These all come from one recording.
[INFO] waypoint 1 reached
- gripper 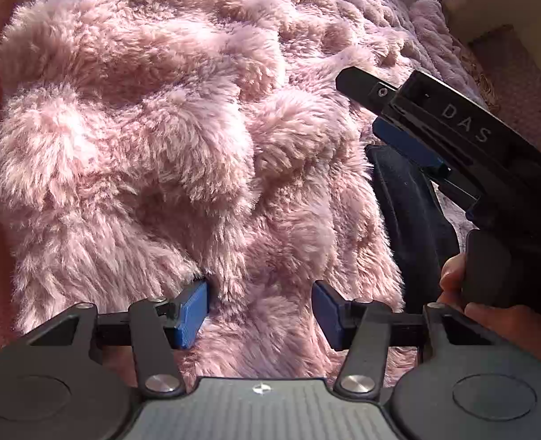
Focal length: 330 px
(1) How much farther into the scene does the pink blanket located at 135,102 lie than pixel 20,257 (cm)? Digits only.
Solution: 4.8
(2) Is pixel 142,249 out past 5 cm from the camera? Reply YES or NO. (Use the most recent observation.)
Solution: YES
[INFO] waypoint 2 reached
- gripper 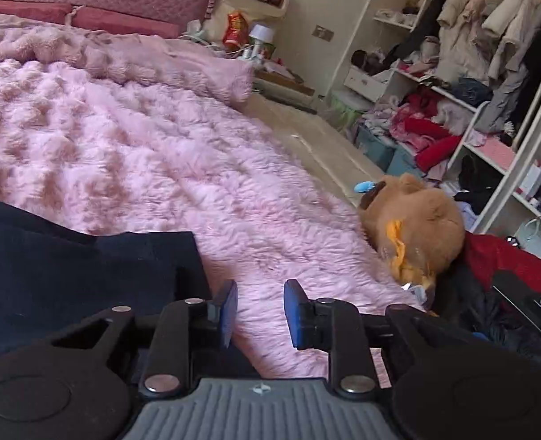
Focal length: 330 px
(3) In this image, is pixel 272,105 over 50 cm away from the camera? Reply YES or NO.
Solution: YES
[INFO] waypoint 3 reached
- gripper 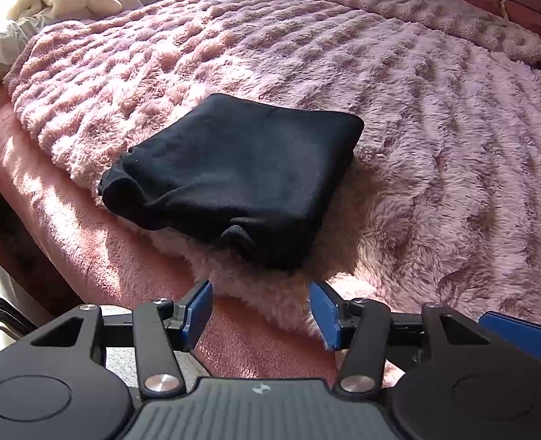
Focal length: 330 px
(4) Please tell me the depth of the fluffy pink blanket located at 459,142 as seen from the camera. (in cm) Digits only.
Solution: 39.0
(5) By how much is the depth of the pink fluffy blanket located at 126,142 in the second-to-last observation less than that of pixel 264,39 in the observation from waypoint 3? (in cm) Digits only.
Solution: 22.2
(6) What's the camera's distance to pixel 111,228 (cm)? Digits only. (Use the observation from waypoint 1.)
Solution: 12.2
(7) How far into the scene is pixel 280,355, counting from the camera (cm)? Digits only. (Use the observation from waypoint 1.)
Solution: 15.0
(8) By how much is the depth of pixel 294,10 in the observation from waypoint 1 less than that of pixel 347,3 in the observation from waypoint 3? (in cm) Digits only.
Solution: 56.2
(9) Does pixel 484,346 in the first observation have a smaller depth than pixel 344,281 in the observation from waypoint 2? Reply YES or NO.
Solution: YES
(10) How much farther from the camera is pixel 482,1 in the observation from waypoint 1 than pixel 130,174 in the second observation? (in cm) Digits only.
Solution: 71.1
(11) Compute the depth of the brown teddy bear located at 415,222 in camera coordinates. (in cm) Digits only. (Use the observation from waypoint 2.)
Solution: 43.2
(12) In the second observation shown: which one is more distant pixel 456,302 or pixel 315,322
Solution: pixel 456,302
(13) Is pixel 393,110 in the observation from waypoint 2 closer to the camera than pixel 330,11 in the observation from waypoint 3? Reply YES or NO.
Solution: NO
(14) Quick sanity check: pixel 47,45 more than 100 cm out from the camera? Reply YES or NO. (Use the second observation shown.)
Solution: NO
